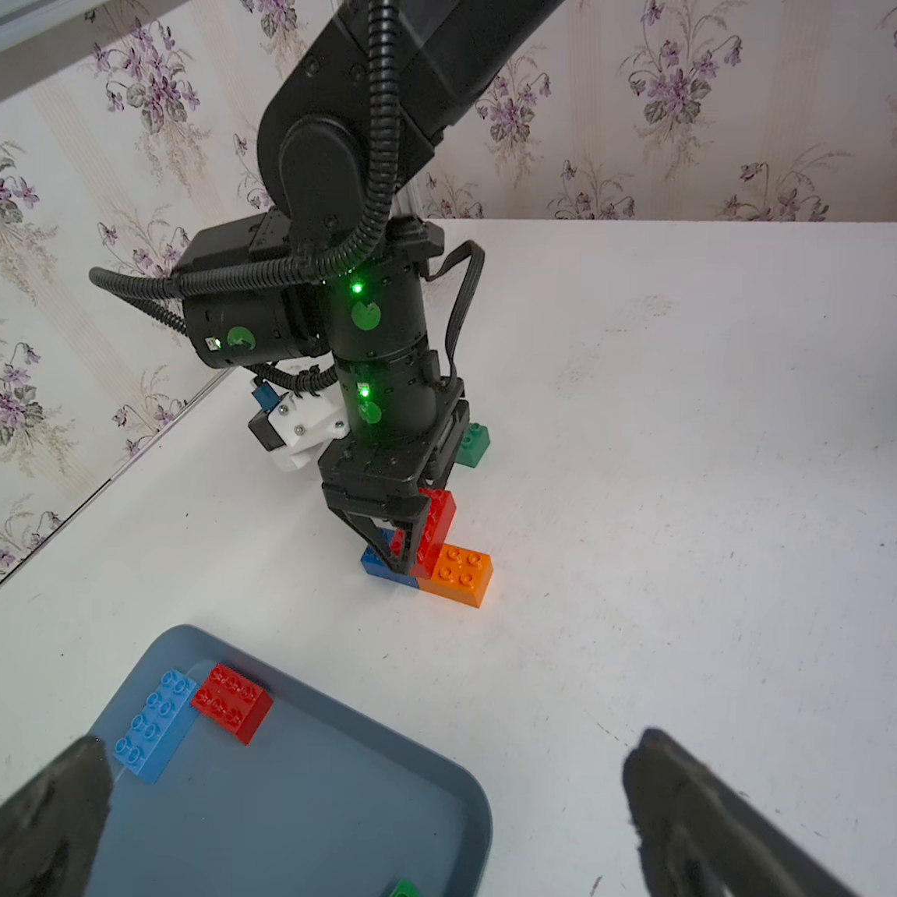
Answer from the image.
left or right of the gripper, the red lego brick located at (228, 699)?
Left.
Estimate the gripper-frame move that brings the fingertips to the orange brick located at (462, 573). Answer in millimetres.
Right 64 mm, down 148 mm, forward 238 mm.
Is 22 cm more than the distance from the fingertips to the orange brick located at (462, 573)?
No.
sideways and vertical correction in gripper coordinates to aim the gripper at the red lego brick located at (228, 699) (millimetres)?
Left 102 mm, down 219 mm.
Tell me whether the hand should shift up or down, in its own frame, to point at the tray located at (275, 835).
Down.
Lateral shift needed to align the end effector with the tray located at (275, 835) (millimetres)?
Left 60 mm.
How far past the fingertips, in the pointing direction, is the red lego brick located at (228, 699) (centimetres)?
~19.7 cm.
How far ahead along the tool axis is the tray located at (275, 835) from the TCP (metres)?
~0.127 m.
